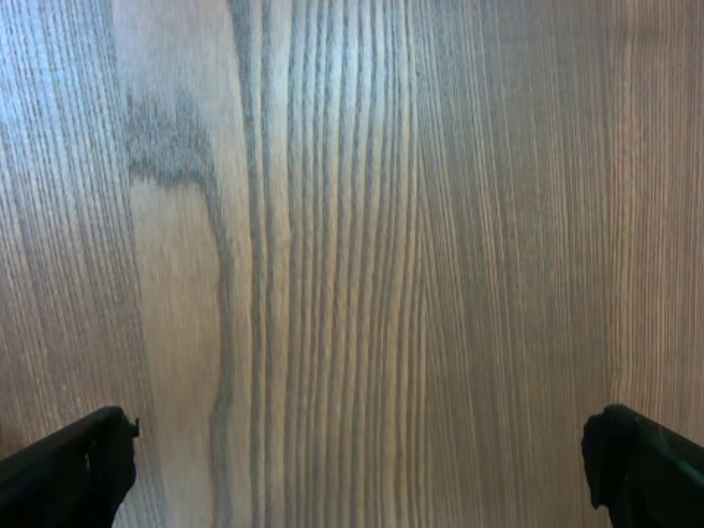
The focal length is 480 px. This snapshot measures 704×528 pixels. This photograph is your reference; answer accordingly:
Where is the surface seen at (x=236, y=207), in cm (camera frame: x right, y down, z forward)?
(-6.0, -3.0, 25.3)

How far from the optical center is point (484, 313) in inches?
10.90

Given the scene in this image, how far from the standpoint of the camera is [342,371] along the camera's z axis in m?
0.27

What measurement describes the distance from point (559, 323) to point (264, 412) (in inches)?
7.14

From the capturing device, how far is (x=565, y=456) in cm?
29.3

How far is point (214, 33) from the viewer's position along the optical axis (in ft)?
0.80

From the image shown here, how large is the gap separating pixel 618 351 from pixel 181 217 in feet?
0.89

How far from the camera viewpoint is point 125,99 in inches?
9.47

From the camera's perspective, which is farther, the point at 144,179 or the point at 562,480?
the point at 562,480

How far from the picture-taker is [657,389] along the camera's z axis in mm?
298

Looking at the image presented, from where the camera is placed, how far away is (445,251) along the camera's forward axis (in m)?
0.27

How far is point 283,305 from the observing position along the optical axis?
26.1 centimetres

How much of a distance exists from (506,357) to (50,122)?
27.5cm

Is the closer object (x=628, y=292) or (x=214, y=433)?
(x=214, y=433)

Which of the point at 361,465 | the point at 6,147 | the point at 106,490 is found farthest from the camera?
the point at 361,465

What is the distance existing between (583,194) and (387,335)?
0.14 metres

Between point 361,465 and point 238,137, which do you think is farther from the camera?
point 361,465

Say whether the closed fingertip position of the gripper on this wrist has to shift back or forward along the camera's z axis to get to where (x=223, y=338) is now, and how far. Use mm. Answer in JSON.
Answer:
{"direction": "forward", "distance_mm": 163}

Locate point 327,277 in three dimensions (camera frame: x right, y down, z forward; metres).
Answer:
(-0.013, 0.008, 0.262)

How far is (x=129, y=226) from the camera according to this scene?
24.7 cm

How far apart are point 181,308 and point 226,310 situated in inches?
0.92

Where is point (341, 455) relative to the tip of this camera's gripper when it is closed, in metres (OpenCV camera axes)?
(-0.008, 0.076, 0.178)

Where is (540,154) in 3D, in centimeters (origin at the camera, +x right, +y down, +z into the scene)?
(11.0, -6.3, 27.3)

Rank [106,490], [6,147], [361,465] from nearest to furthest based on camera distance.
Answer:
1. [106,490]
2. [6,147]
3. [361,465]

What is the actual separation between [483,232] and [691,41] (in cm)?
17.5

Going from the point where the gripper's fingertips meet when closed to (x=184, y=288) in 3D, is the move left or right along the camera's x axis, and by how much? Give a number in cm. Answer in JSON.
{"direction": "left", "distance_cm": 9.0}

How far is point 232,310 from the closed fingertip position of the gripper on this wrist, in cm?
17.5
